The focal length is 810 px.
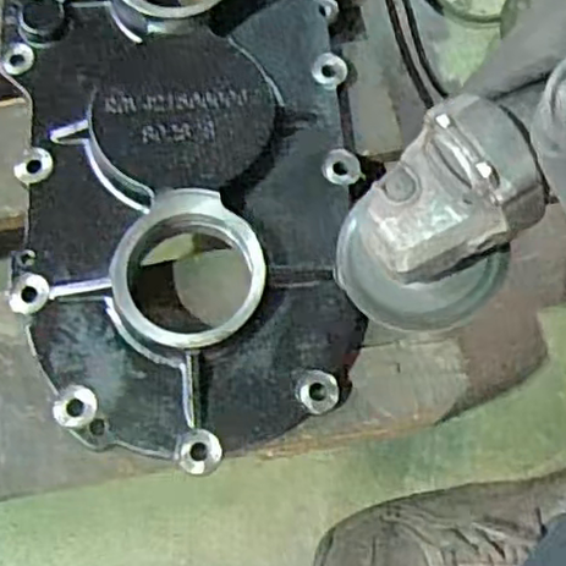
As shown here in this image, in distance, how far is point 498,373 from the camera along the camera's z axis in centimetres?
64.1

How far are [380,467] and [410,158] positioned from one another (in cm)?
26.8

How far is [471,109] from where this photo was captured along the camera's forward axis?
402 millimetres

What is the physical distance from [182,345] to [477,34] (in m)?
0.435

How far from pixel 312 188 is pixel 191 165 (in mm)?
77

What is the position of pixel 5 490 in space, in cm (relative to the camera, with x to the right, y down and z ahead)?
(-15.6, 11.6, 45.9)

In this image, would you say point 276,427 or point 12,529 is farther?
point 12,529

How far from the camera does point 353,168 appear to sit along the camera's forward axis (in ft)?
1.695

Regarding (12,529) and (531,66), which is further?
(12,529)

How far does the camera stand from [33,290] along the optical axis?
48.1cm

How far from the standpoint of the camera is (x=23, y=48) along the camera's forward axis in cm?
52.5

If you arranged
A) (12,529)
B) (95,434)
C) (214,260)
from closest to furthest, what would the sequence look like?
(95,434) → (214,260) → (12,529)

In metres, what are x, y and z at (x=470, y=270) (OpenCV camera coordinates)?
(0.104, -0.008, 0.463)

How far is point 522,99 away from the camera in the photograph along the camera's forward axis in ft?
1.345

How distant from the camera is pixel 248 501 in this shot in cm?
60.0

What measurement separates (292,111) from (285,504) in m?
0.279

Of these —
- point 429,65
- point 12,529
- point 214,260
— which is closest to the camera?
point 214,260

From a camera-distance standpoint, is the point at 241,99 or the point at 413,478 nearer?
the point at 241,99

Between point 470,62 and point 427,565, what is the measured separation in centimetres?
42.0

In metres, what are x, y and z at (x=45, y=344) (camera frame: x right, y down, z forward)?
(-0.138, 0.035, 0.471)

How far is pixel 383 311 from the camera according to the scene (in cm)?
47.0

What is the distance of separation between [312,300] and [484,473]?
0.728 ft

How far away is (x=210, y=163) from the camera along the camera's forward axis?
1.598 feet
